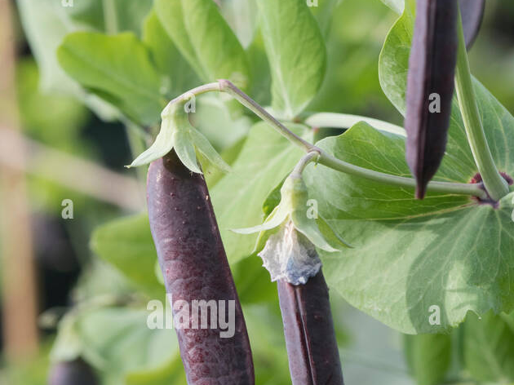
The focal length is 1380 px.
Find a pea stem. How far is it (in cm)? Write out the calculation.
Location: (317, 149)
Opposite edges: (179, 95), (483, 194)
Size in the image = sqrt((483 - 179)^2 + (194 - 95)^2) = 320 px
True size: about 8.1 cm
Depth = focal length * true size / size in the image = 1380 * 8.1 / 320 = 34.9 cm
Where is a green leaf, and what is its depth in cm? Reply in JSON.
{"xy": [285, 34], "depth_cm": 40.5}
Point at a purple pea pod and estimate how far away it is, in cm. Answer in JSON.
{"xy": [432, 46], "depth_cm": 30.8}
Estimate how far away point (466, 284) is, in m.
0.39
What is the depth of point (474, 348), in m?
0.45
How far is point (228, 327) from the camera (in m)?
0.34
